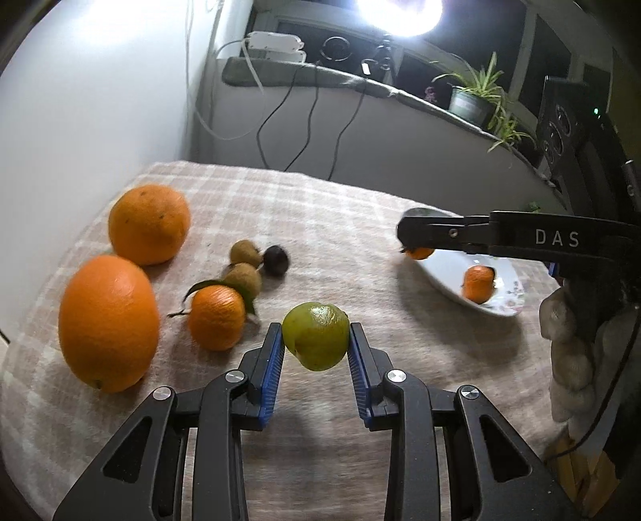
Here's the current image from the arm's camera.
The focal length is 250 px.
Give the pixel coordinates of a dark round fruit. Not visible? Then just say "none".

(276,259)

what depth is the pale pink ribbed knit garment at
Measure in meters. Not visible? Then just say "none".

none

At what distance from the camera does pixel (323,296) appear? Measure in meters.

approximately 0.191 meters

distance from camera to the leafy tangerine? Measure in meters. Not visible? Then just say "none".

approximately 0.121 meters

